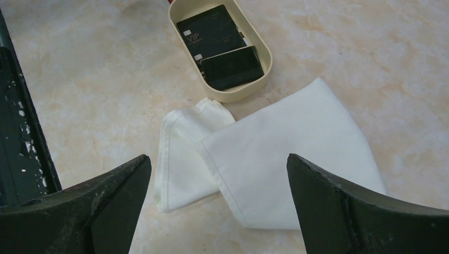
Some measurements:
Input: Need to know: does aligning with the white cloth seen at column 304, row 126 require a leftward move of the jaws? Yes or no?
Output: No.
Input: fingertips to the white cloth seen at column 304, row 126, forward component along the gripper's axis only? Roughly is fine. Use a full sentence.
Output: The remaining forward travel before the fingers are even with the white cloth seen at column 304, row 126 is 4 inches.
